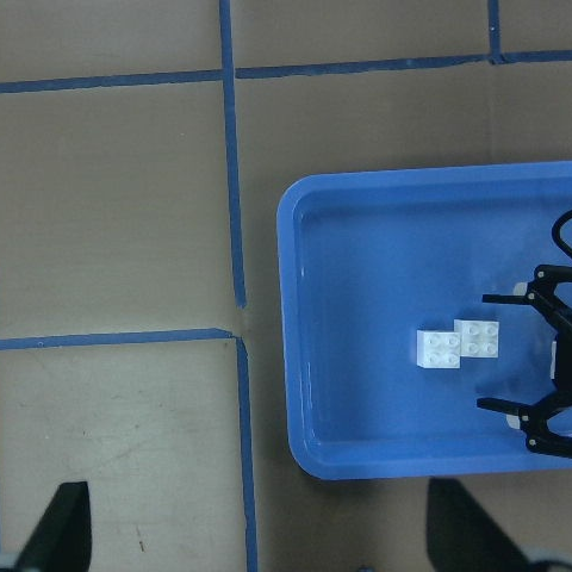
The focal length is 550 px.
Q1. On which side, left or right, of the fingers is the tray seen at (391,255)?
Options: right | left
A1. right

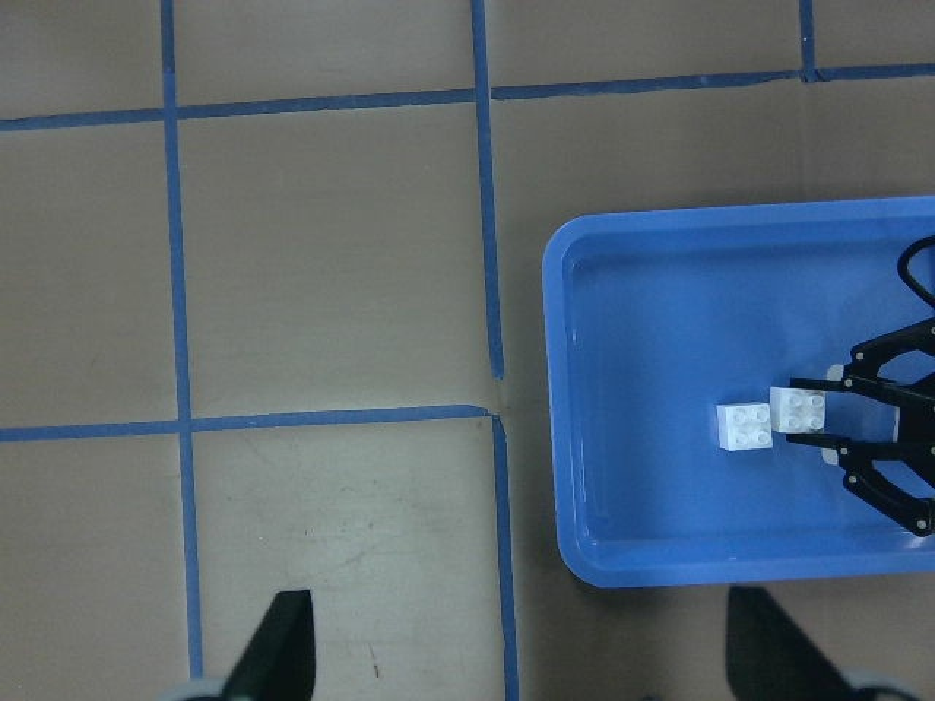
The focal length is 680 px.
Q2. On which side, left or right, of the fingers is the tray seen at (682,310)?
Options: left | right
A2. right

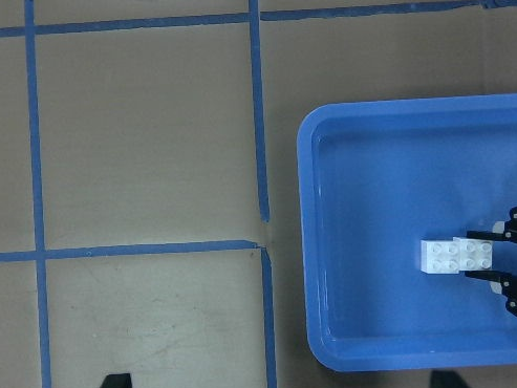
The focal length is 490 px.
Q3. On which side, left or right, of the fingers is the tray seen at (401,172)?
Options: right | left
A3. right

